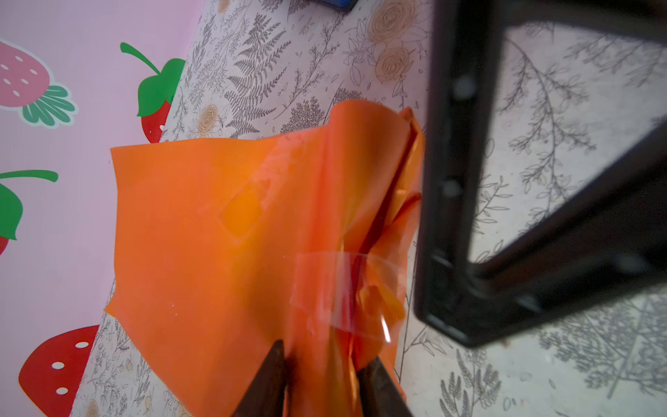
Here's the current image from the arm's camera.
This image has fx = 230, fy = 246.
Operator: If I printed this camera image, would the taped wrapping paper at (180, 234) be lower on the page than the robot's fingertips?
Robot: no
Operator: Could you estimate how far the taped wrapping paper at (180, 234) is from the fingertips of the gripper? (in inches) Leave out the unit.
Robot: 4.2
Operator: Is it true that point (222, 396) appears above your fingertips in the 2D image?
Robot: no
